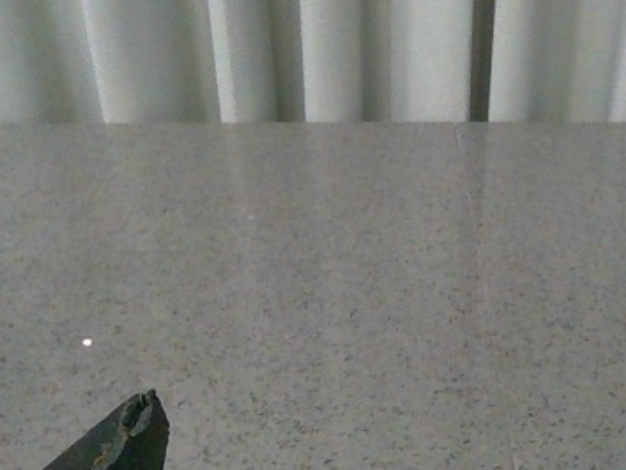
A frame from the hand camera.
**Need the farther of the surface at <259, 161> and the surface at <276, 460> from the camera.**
the surface at <259, 161>

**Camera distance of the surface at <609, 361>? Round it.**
14 inches

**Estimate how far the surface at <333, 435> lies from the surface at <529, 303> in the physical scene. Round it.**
6 inches

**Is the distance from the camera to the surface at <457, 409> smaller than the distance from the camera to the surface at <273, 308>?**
yes

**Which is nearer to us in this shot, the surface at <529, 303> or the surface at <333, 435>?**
the surface at <333, 435>

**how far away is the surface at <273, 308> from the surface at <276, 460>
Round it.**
5 inches

